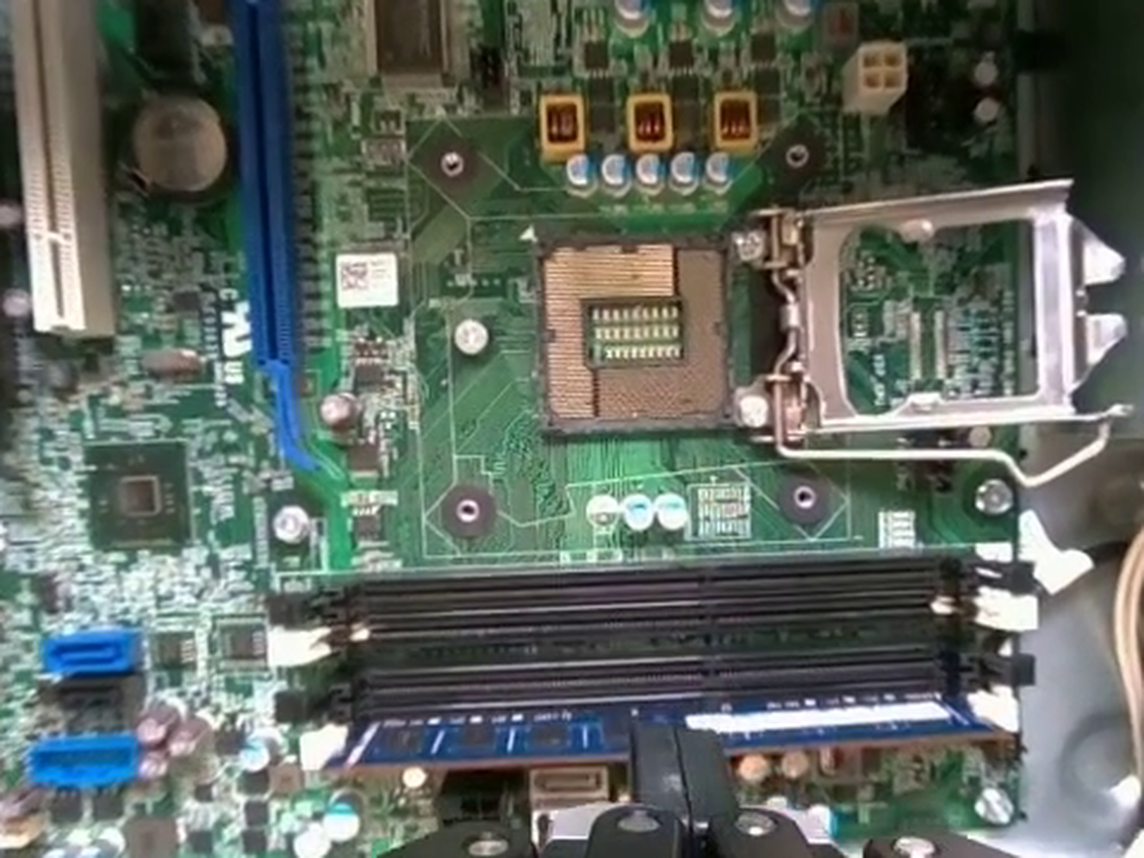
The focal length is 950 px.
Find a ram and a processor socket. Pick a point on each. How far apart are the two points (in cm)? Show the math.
Ram: at (558, 735), depth ≈ 19.6 cm
Processor socket: at (618, 330), depth ≈ 20.5 cm
Gap across the image ≈ 8.7 cm
Depth gap = 20.5 − 19.6 = 0.9 cm
Total distance = √(gap across the image² + depth gap²) = √(8.7² + 0.9²) = 8.7 cm
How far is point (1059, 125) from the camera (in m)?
0.20
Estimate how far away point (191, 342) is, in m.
0.20
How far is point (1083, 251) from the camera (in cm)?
18.3
